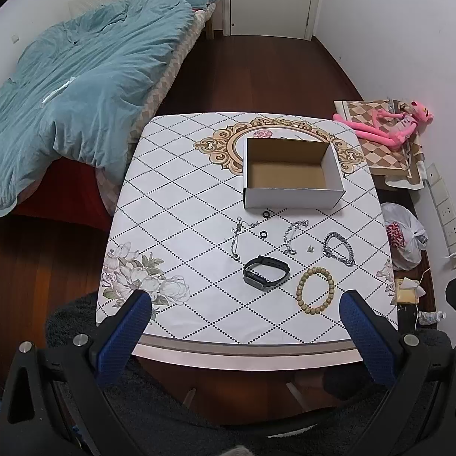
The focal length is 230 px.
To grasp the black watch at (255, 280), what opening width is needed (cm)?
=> 7.1 centimeters.
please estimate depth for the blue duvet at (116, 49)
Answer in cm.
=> 55.1 centimeters.
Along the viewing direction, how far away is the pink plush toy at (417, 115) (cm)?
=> 67.6 centimeters.
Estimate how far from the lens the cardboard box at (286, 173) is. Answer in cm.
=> 46.6 centimeters.
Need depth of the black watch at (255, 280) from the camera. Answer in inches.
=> 14.7 inches.
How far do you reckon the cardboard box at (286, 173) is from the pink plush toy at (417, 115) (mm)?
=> 765 millimeters.
